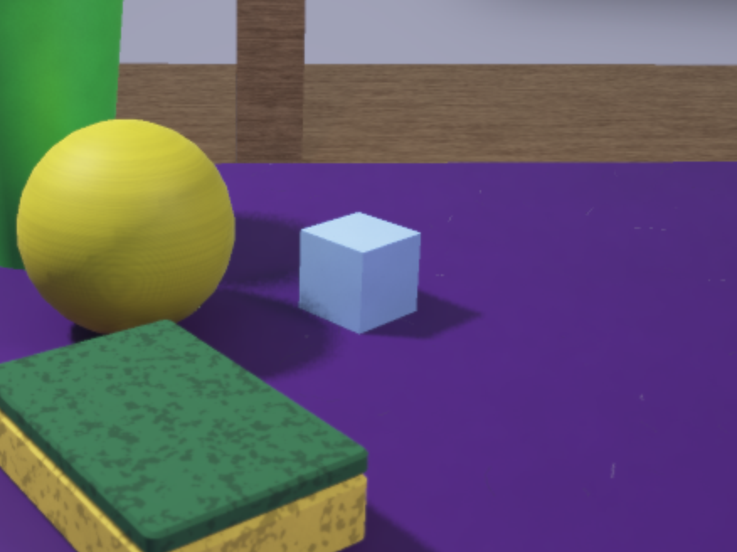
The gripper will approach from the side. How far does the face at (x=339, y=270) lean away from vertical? about 0 deg
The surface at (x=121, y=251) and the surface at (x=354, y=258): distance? about 8.0 centimetres
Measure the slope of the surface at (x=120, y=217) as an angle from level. about 64 deg
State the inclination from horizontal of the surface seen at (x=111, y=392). about 0 deg
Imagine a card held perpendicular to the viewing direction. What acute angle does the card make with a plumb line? about 22 deg
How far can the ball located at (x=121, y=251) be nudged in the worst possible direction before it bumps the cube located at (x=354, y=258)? about 2.5 centimetres
